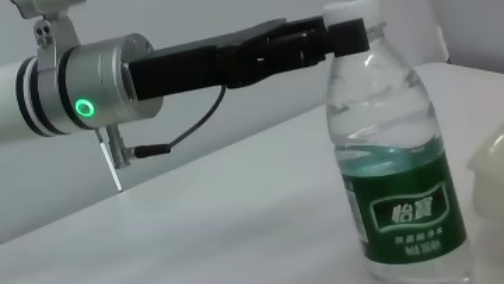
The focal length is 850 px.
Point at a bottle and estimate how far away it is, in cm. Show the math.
Pixel: (381, 116)
Edge pixels: (341, 172), (443, 145)
Size in pixels = sqrt((443 - 341)^2 + (172 - 145)^2) = 106 px
Actual size: about 5.8 cm
Distance = focal length * actual size / size in pixels = 850 * 5.8 / 106 = 46.5 cm
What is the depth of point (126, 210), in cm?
86.3
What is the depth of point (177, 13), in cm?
90.8
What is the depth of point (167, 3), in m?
0.904
